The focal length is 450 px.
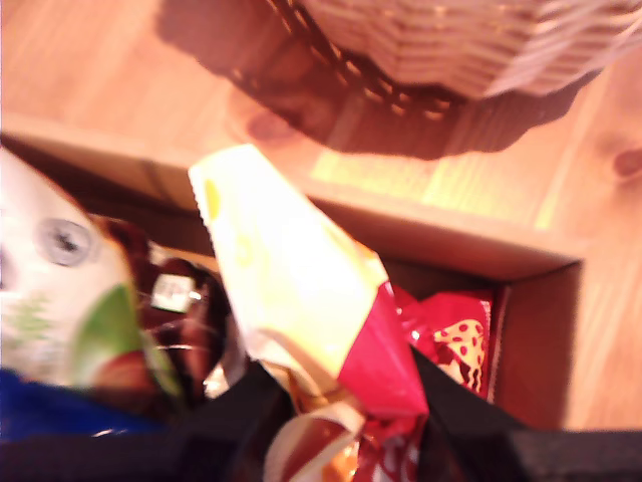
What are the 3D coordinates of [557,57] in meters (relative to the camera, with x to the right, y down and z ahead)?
(0.070, -0.058, 0.139)

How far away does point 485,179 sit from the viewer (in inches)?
7.59

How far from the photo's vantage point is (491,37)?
0.131 meters

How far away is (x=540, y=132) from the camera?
197 mm

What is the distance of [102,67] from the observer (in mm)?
189

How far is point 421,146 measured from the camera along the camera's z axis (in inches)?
7.61

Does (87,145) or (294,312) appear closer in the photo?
(294,312)

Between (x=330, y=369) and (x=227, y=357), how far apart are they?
8.5cm

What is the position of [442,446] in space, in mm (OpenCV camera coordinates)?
(20, 35, 80)

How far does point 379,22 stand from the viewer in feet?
0.456

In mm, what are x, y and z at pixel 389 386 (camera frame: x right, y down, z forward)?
(11, 26, 84)

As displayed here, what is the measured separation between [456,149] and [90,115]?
0.500ft

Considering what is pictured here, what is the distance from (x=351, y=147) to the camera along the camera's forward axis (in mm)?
191

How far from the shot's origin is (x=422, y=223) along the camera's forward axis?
0.122 m

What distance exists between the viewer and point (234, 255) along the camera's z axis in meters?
0.089

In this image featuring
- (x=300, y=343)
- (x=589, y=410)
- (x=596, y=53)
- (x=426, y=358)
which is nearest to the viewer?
(x=300, y=343)

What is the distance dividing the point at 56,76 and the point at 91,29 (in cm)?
2.5

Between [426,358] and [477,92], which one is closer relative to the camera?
[426,358]

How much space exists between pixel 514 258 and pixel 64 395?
0.129 metres

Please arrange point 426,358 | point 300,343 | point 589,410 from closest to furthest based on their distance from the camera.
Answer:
1. point 300,343
2. point 426,358
3. point 589,410

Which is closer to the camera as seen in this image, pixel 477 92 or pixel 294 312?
pixel 294 312

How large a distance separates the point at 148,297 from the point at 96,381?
2.9cm

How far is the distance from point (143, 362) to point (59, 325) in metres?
0.026
